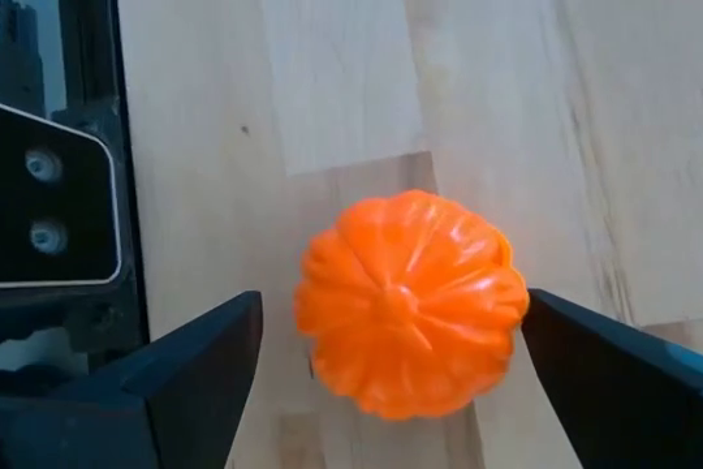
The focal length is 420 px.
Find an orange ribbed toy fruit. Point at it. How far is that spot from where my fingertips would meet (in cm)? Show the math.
Where the fingertips would meet: at (394, 308), depth ≈ 10.9 cm
Orange ribbed toy fruit: at (410, 300), depth ≈ 8.7 cm
Forward = object depth − fingertip depth = 8.7 − 10.9 = -2.2 cm
Right of the fingertips ≈ 0.1 cm
Down from the fingertips ≈ -0.5 cm
Straight-line distance = √(forward² + right² + down²) = √((-2.2)² + 0.1² + (-0.5)²) = 2.3 cm
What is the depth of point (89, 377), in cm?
6.4
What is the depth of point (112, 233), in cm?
11.9
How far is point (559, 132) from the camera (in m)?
0.12
